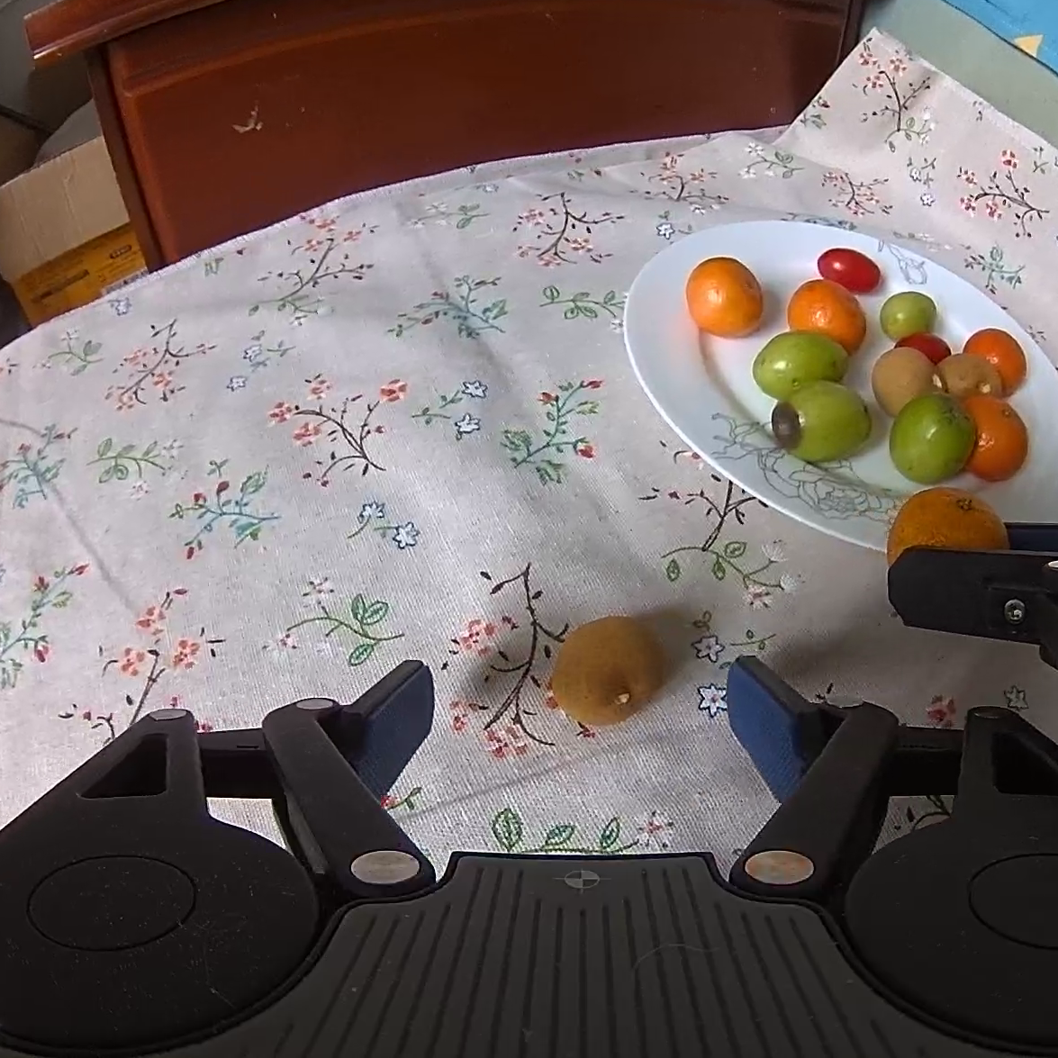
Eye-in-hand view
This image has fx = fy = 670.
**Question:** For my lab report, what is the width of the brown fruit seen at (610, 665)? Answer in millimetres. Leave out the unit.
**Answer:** 28

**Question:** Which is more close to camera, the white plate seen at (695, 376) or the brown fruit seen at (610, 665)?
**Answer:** brown fruit

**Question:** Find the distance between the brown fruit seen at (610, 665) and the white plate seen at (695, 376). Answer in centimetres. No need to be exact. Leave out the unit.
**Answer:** 12

